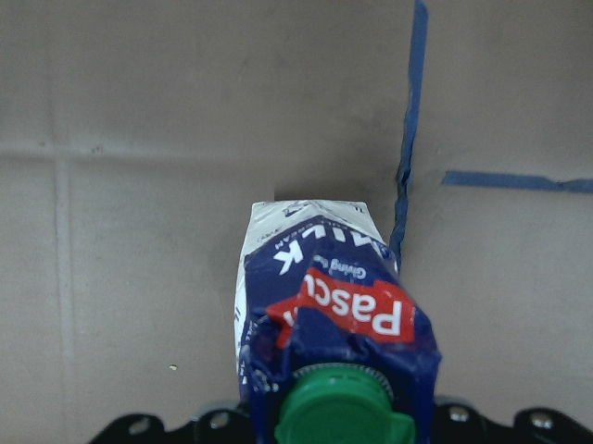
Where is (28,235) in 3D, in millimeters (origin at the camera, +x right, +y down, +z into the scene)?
(-190, 8, 302)

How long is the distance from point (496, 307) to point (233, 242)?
7.87 inches

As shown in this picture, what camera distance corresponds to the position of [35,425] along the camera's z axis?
33.2 centimetres

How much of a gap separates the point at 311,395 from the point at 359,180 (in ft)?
0.673

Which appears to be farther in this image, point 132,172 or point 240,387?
point 132,172

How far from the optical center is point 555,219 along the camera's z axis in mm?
306

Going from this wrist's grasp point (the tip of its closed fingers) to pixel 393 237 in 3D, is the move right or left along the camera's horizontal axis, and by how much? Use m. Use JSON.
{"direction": "right", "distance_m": 0.056}

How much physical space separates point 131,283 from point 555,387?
1.093 feet

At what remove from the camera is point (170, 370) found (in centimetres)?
32.5

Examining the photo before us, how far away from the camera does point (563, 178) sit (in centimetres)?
30.0

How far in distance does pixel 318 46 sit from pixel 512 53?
0.128 meters

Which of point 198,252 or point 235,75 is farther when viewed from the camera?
point 198,252

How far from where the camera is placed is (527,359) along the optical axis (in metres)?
0.329

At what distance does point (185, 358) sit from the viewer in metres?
0.323

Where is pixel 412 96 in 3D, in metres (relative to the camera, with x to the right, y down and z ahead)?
(0.077, -0.085, 0.287)

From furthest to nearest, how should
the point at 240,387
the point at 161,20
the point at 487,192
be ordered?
the point at 487,192, the point at 161,20, the point at 240,387

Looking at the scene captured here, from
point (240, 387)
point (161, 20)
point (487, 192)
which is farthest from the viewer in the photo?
point (487, 192)

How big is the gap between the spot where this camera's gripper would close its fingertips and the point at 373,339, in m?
0.047

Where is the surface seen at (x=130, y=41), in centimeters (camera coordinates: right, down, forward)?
(-10.8, -11.8, 27.7)

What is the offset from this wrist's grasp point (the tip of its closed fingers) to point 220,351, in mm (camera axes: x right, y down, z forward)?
(-70, 38, 162)

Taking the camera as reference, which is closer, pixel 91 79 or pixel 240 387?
pixel 240 387

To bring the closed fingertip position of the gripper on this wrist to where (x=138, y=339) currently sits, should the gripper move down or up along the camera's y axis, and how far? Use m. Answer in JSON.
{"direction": "down", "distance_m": 0.029}

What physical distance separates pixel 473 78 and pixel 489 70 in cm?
1.1

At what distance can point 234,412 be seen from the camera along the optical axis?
118mm

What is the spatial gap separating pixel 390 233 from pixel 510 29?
0.508 feet

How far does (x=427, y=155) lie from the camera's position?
295 millimetres

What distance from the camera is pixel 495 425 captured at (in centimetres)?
10.7
